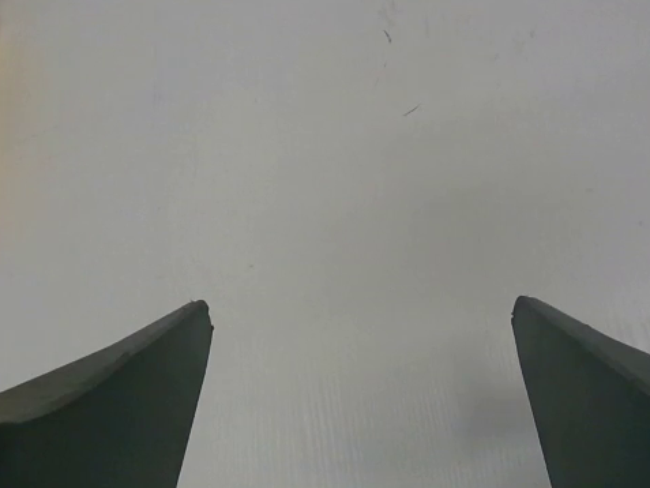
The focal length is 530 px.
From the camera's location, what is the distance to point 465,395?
30.9 centimetres

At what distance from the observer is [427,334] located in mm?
328

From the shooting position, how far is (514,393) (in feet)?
0.975

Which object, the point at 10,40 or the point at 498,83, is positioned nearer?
the point at 498,83

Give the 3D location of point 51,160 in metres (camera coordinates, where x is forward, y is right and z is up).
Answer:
(0.529, -0.263, 0.081)

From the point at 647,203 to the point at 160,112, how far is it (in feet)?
1.314

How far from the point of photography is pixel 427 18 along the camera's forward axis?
40.6 centimetres

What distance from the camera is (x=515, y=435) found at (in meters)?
0.291

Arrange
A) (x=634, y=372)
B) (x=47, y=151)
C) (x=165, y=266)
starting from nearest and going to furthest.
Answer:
(x=634, y=372)
(x=165, y=266)
(x=47, y=151)

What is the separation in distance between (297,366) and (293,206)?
11.7cm

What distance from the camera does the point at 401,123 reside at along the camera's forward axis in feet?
1.244

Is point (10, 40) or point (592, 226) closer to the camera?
point (592, 226)

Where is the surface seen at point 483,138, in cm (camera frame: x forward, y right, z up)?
(34.9, 10.6, 7.1)

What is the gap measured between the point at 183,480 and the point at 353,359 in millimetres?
152

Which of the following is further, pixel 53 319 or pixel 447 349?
pixel 53 319

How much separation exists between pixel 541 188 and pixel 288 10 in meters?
0.278

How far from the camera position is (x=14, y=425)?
0.235ft

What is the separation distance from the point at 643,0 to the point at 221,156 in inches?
13.05

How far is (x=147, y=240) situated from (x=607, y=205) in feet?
1.150

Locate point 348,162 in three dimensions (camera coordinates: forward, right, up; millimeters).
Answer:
(388, 18, 59)

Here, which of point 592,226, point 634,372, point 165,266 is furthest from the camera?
point 165,266

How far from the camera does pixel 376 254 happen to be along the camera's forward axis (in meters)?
0.357

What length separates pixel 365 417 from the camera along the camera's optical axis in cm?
33.0
